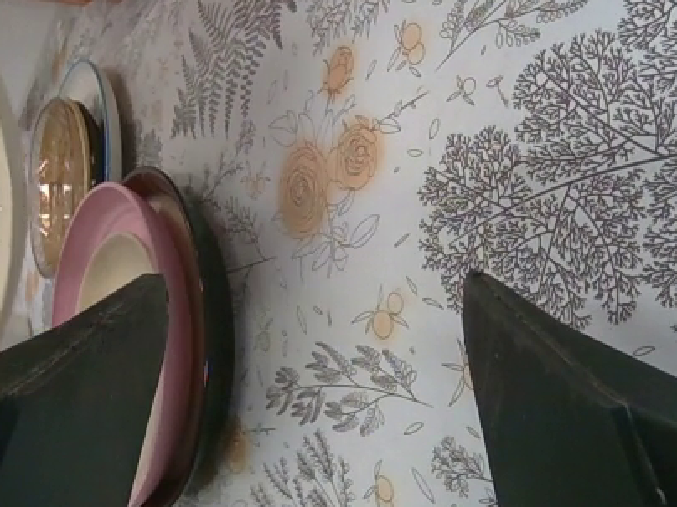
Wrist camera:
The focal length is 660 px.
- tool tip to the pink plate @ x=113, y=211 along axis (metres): 0.184
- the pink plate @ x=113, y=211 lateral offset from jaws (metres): left by 0.132
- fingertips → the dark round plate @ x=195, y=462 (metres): 0.214
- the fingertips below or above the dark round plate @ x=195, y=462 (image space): above
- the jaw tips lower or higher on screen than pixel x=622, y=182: lower
